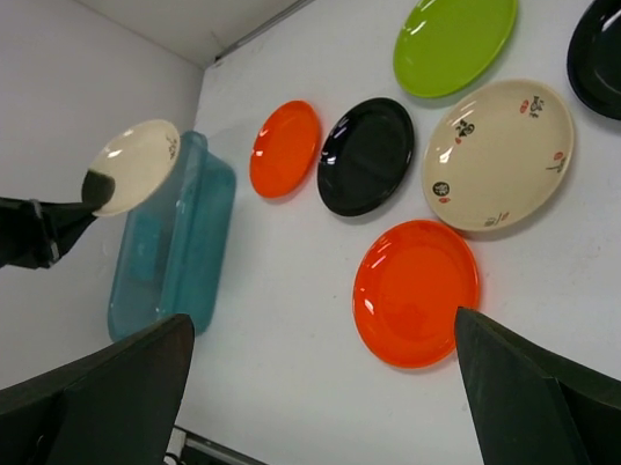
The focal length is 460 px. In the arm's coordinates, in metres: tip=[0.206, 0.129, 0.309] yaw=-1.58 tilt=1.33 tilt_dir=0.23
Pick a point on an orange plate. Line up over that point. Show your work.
Orange plate: pixel (415, 278)
Going straight down, the gripper lands at: (591, 380)
Gap right in the image ≈ -0.146 m
Gap up in the image ≈ 0.115 m
Image right, in the arm's axes = (cos(yaw), sin(yaw)) = (cos(-1.58), sin(-1.58)) = (-0.009, -1.000)
Image up, in the arm's axes = (-sin(yaw), cos(yaw)) = (1.000, -0.009)
Move = gap right × image right + gap up × image up = -0.146 × (-0.009, -1.000) + 0.115 × (1.000, -0.009) = (0.116, 0.145) m
New position = tip + move = (0.206, 0.129) + (0.116, 0.145) = (0.322, 0.274) m
Length of the move = √(0.116² + 0.145²) = 0.186 m
Already lined up (within 0.02 m)? 0.186 ≥ 0.02, so no
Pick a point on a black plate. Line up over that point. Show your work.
Black plate: pixel (369, 147)
Going straight down, the gripper lands at: (591, 380)
Gap right in the image ≈ -0.194 m
Gap up in the image ≈ 0.291 m
Image right, in the arm's axes = (cos(yaw), sin(yaw)) = (cos(-1.58), sin(-1.58)) = (-0.009, -1.000)
Image up, in the arm's axes = (-sin(yaw), cos(yaw)) = (1.000, -0.009)
Move = gap right × image right + gap up × image up = -0.194 × (-0.009, -1.000) + 0.291 × (1.000, -0.009) = (0.293, 0.191) m
New position = tip + move = (0.206, 0.129) + (0.293, 0.191) = (0.499, 0.320) m
Length of the move = √(0.293² + 0.191²) = 0.350 m
Already lined up (within 0.02 m)? 0.350 ≥ 0.02, so no
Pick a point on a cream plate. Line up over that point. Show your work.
Cream plate: pixel (497, 154)
Going straight down, the gripper lands at: (591, 380)
Gap right in the image ≈ -0.043 m
Gap up in the image ≈ 0.217 m
Image right, in the arm's axes = (cos(yaw), sin(yaw)) = (cos(-1.58), sin(-1.58)) = (-0.009, -1.000)
Image up, in the arm's axes = (-sin(yaw), cos(yaw)) = (1.000, -0.009)
Move = gap right × image right + gap up × image up = -0.043 × (-0.009, -1.000) + 0.217 × (1.000, -0.009) = (0.217, 0.041) m
New position = tip + move = (0.206, 0.129) + (0.217, 0.041) = (0.423, 0.170) m
Length of the move = √(0.217² + 0.041²) = 0.221 m
Already lined up (within 0.02 m)? 0.221 ≥ 0.02, so no
